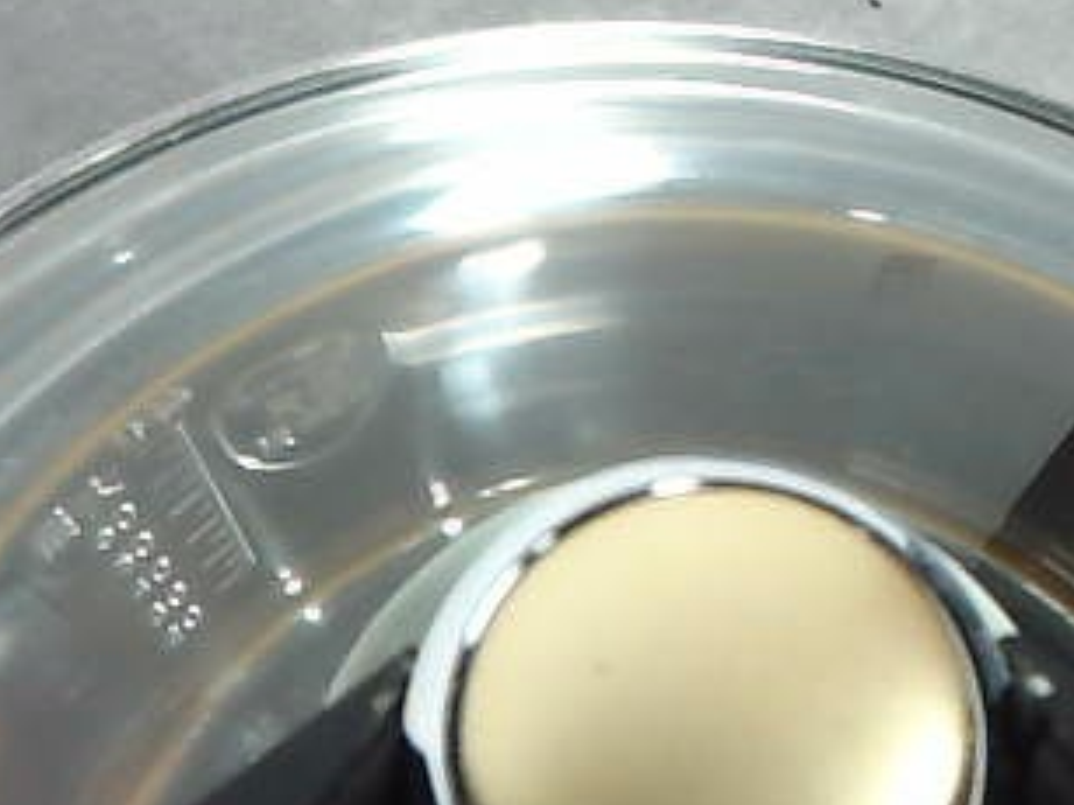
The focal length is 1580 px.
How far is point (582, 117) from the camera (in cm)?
22.1
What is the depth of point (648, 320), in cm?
22.4
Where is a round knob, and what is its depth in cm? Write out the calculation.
Pixel: (722, 705)
Endpoints: (456, 743), (977, 743)
Span in pixels = 977 - 456 = 521 px
True span: about 3.6 cm
Depth = focal length * true span / span in pixels = 1580 * 3.6 / 521 = 10.9 cm
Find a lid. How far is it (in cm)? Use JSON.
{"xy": [68, 523], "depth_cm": 20.2}
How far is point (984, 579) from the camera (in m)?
0.232
